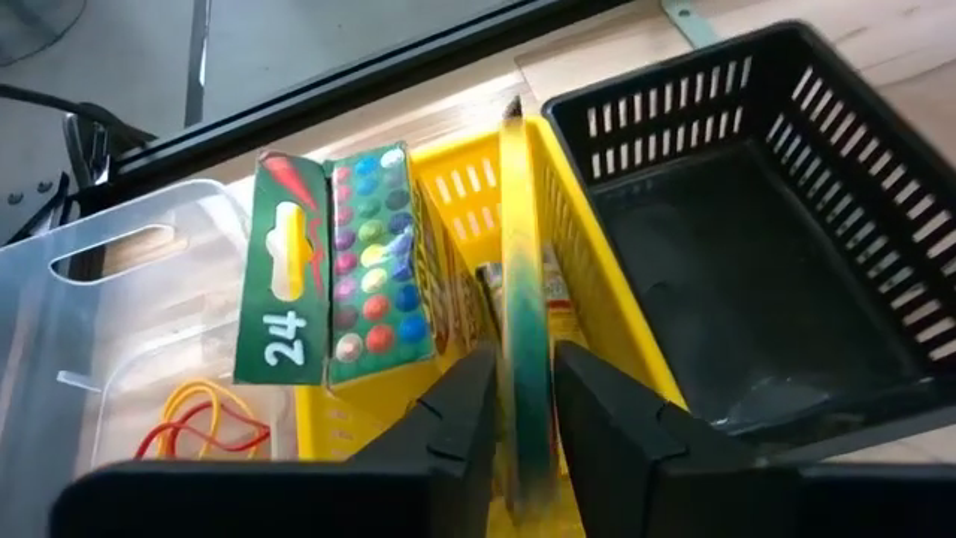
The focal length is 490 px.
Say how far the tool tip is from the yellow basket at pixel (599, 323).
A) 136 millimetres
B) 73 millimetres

B

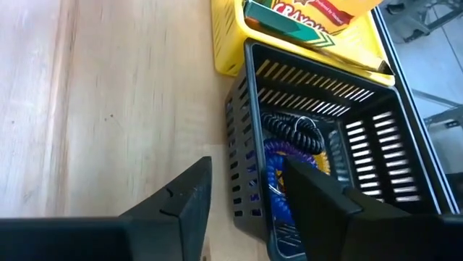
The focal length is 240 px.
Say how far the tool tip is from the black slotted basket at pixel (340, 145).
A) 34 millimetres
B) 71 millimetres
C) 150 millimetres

C

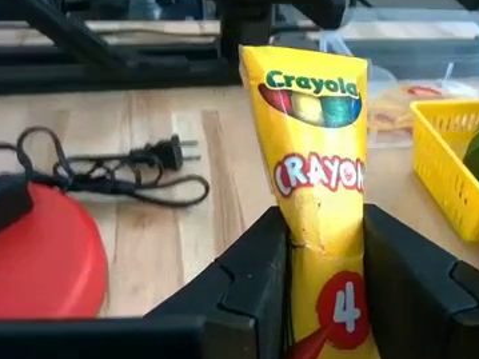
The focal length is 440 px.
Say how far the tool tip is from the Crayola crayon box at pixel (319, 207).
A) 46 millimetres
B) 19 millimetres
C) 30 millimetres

B

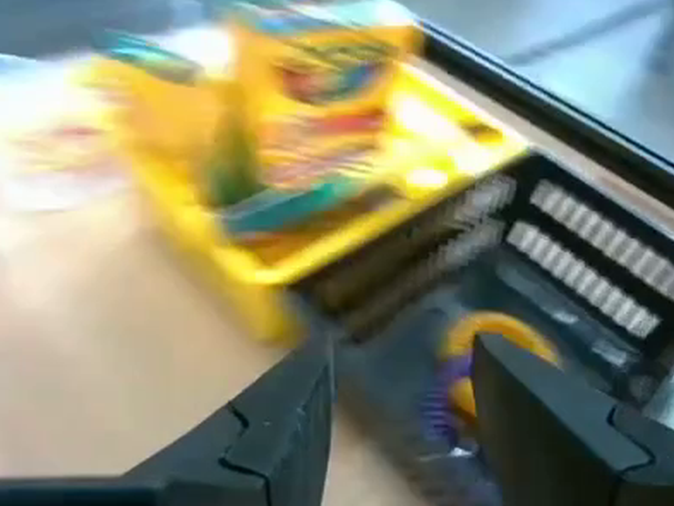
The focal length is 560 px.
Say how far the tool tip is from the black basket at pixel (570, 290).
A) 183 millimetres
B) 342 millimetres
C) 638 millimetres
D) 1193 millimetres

A

